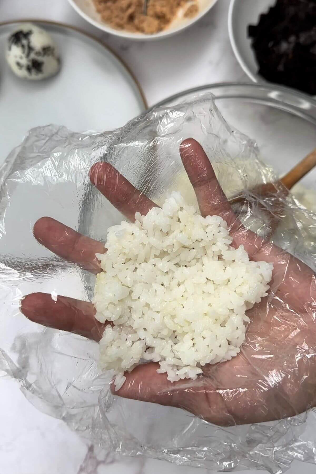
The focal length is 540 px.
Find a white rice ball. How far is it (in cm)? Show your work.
Location: (174, 292)
Endpoints: (115, 388), (221, 218)
Size in pixels = √((221 − 115)² + (388 − 218)²) = 200 px
True size ≈ 9.3 cm
Distance = focal length × true size / size in pixels = 540 × 9.3 / 200 = 25.1 cm
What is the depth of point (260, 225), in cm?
29.0
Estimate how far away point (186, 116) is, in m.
0.289
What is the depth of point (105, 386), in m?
0.262
